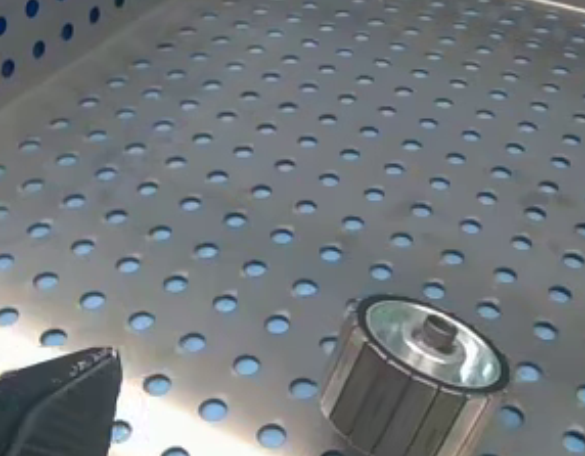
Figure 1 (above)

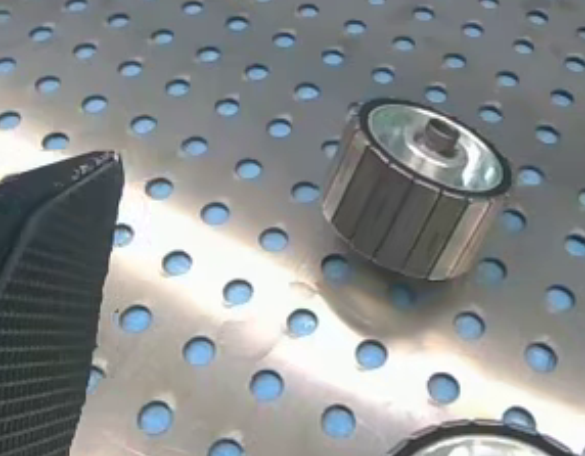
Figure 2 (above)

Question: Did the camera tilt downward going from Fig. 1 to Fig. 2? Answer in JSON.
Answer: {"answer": "yes"}

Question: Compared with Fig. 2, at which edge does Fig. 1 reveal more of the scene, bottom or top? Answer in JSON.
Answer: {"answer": "top"}

